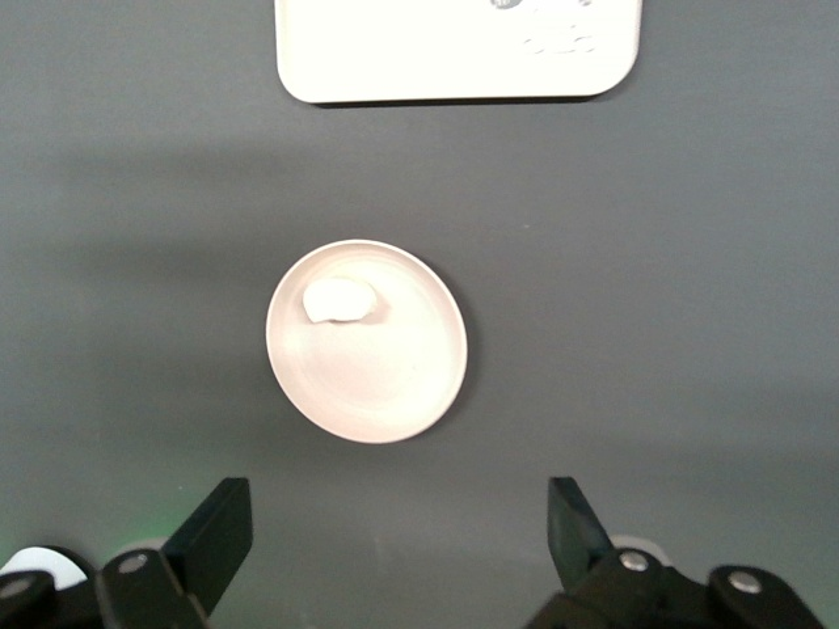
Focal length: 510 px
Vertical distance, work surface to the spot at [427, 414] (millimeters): 20
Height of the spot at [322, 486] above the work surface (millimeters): 0
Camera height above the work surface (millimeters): 467
